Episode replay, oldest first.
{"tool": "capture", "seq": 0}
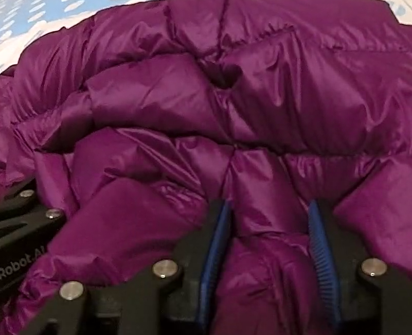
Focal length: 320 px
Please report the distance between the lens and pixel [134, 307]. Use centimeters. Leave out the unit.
6.7
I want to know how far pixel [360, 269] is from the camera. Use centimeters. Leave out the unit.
6.8
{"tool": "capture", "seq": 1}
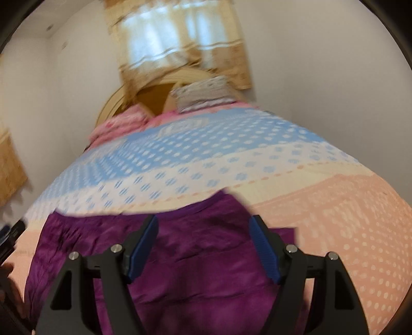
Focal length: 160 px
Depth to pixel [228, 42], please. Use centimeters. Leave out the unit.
121.9
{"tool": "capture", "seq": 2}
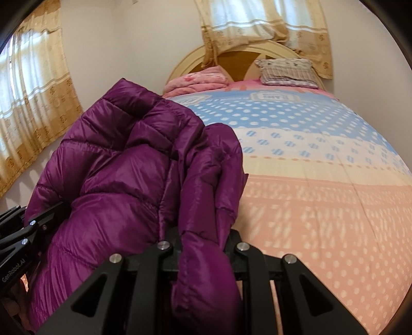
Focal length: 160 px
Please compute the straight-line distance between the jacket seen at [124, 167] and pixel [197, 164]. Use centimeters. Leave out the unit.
5.9
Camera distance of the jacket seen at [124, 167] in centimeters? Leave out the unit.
11.5
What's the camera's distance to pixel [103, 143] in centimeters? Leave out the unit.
13.7
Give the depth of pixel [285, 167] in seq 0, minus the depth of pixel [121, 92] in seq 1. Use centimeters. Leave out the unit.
-130.7
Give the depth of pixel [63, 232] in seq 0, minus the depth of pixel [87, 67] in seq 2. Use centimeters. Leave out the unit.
-99.3
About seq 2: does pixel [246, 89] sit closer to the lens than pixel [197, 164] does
Nope.
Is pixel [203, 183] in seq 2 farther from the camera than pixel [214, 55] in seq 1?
Nope.
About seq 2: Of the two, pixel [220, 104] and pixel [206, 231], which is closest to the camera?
pixel [206, 231]
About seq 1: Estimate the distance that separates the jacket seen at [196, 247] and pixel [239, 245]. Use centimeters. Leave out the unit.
5.6
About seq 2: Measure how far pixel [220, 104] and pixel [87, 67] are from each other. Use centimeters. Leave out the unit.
166.7
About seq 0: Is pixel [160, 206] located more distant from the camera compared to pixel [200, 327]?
Yep.
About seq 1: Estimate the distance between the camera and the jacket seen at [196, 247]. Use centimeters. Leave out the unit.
19.6
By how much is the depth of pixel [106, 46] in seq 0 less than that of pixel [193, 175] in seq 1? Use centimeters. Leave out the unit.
27.3
